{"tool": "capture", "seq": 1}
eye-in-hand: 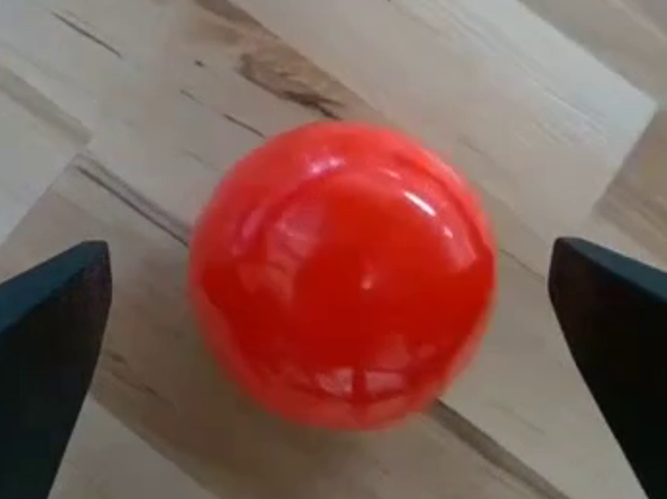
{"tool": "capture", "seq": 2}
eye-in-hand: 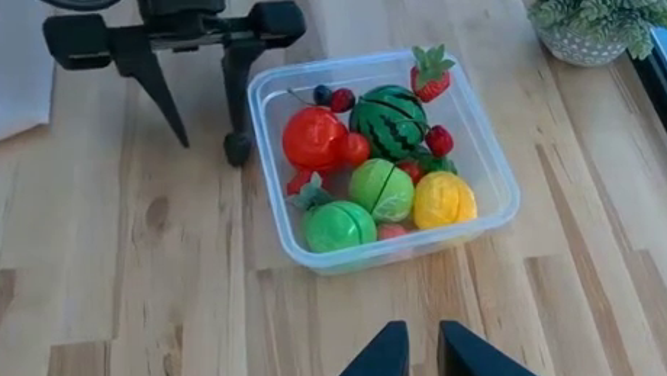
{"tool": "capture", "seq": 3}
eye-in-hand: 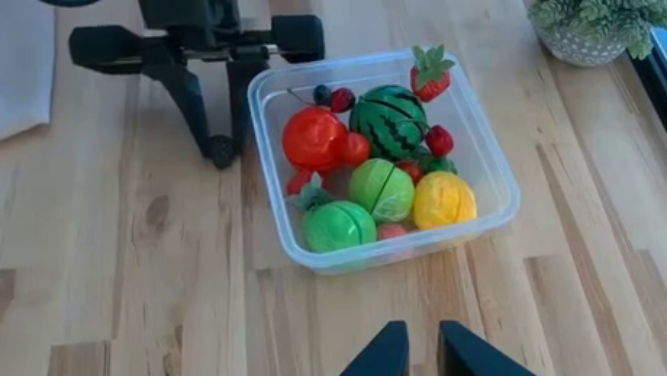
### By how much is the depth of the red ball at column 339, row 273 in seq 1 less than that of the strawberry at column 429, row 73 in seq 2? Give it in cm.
29.0 cm

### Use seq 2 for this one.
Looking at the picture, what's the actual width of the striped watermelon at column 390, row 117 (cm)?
around 6.4 cm

